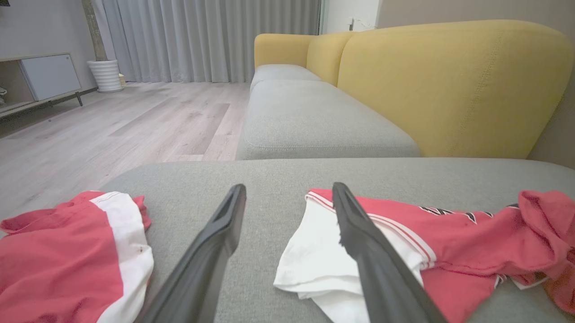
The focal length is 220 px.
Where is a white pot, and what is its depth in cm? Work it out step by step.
Location: (105, 75)
Opposite edges: (94, 78), (119, 73)
Size in the image = sqrt((119 - 94)**2 + (78 - 73)**2) = 25 px
True size ~ 29.3 cm
Distance = focal length * true size / size in the image = 220 * 29.3 / 25 = 257.8 cm
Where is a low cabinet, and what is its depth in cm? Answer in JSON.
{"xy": [44, 76], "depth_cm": 170.2}
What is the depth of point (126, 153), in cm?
127.3
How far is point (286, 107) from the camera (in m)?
0.835
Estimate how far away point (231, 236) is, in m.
0.082
